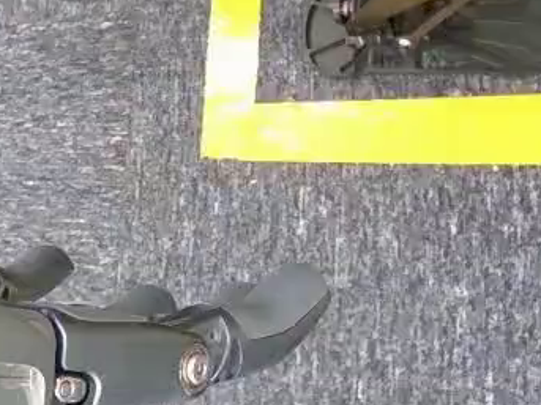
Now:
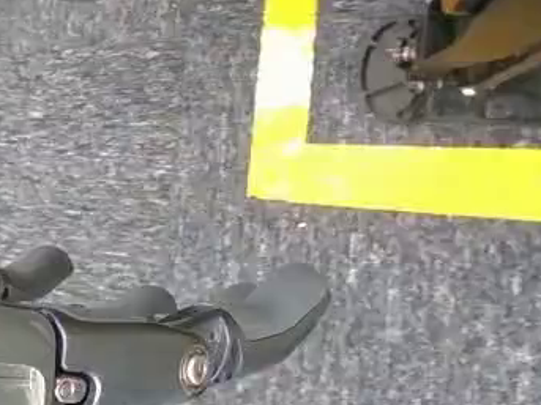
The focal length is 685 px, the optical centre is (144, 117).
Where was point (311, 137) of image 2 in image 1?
[260, 97]
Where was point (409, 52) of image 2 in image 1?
[348, 7]
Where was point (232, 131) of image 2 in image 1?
[185, 95]
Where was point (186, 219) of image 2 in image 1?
[142, 183]
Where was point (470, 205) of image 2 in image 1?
[410, 153]
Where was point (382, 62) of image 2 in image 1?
[324, 20]
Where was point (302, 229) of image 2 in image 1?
[253, 185]
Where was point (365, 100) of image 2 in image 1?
[309, 58]
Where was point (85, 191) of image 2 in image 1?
[44, 162]
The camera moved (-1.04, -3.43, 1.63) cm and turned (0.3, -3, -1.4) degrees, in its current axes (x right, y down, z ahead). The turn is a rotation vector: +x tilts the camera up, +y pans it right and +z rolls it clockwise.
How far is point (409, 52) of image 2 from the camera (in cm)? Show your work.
Match in image 1: (348, 7)
Lens distortion: small
Without the rotation = (348, 7) rotated by (-0.3, 3, 1.4) degrees = (390, 14)
Disparity in y = 14 - 52 = -38 px
Pixels from centre = 14 - 117 = -103 px
Depth = (focal length * move down - pixels from centre * move ahead) / disparity = (685 * (-3.43) - (-103) * 1.63) / (-38) = (-2349.55 - (-167.89)) / (-38) = -2181.66 / (-38) = 57.4 cm
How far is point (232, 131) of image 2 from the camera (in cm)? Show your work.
Match in image 1: (185, 95)
Lens distortion: small
Without the rotation = (185, 95) rotated by (-0.3, 3, 1.4) degrees = (222, 100)
Disparity in y = 100 - 131 = -31 px
Pixels from centre = 100 - 117 = -17 px
Depth = (focal length * move down - pixels from centre * move ahead) / disparity = (685 * (-3.43) - (-17) * 1.63) / (-31) = (-2349.55 - (-27.71)) / (-31) = -2321.84 / (-31) = 74.9 cm
